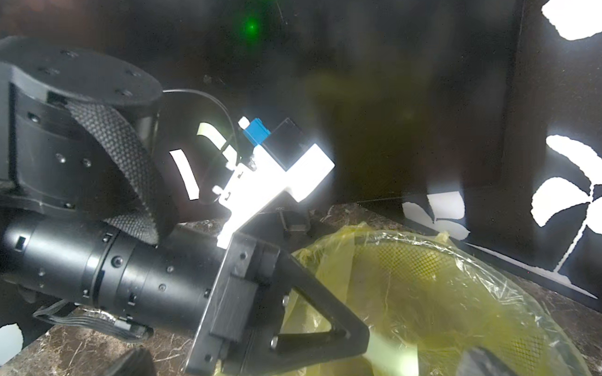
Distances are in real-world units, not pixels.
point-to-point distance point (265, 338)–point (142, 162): 10 centimetres.
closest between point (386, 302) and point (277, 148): Point (277, 148).
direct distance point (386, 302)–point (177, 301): 23 centimetres.
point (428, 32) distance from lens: 32 centimetres.
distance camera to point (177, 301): 15 centimetres.
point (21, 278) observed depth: 14 centimetres.
